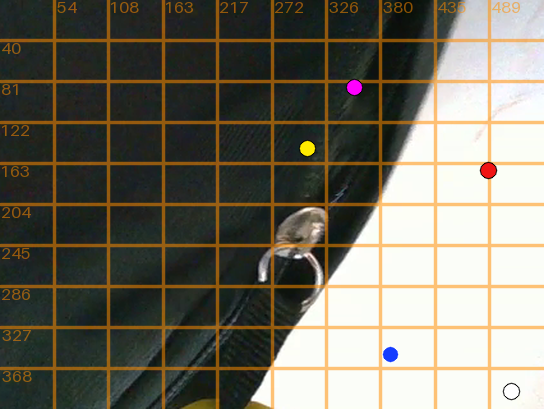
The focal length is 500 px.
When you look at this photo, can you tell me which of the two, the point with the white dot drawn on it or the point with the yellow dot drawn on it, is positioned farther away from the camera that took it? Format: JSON {"result": "point with the white dot drawn on it"}
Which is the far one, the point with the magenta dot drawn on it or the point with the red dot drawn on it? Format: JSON {"result": "point with the red dot drawn on it"}
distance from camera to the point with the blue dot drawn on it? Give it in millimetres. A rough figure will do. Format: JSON {"result_mm": 193}
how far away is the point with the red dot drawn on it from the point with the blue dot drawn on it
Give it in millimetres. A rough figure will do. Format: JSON {"result_mm": 76}
